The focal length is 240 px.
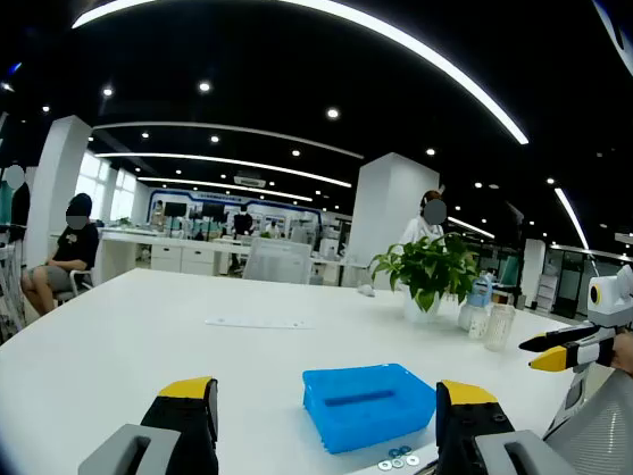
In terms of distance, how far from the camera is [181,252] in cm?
237.0

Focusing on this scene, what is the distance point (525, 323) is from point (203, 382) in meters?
1.40

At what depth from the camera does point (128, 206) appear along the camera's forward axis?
15.593 feet

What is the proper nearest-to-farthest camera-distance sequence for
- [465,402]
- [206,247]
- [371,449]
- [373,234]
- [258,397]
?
1. [465,402]
2. [371,449]
3. [258,397]
4. [206,247]
5. [373,234]

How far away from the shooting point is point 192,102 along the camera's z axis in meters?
2.68

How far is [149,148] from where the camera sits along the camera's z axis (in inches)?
152.98

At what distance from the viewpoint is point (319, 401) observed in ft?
0.75

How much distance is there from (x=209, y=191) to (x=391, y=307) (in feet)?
17.52

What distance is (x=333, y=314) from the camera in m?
0.78

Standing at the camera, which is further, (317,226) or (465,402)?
(317,226)

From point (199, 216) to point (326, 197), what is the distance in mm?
2956

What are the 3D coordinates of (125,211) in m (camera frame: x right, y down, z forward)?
(-4.811, -0.817, 4.625)

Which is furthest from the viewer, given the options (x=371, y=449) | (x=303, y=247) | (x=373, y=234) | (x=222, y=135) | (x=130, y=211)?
(x=130, y=211)

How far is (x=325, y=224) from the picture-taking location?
5.26m

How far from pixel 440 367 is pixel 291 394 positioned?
34.4 centimetres

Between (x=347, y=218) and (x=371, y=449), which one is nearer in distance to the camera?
(x=371, y=449)

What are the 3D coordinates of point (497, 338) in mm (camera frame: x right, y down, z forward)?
(527, 277, 506)

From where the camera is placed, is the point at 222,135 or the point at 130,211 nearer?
the point at 222,135

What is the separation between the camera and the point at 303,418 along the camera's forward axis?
0.25m

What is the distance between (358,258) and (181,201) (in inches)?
173.78

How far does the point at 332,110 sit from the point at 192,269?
8.444 feet

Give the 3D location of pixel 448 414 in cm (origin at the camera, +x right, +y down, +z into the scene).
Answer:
(5.1, 6.7, 6.3)

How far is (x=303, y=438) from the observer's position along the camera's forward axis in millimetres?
213
